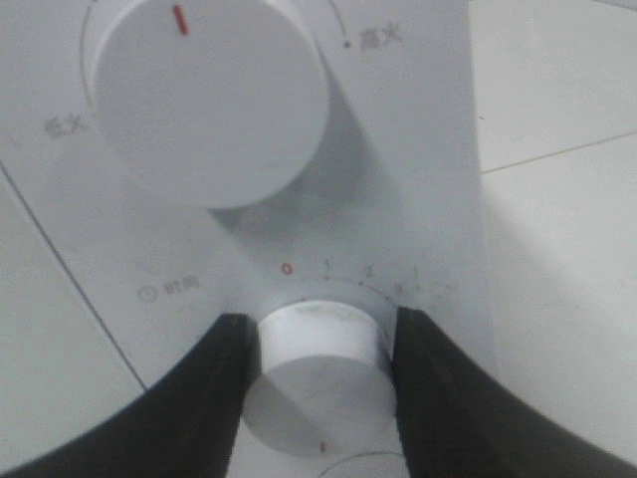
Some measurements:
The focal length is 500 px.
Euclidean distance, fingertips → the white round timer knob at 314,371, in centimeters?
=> The white round timer knob at 314,371 lies roughly 1.4 centimeters from the fingertips.
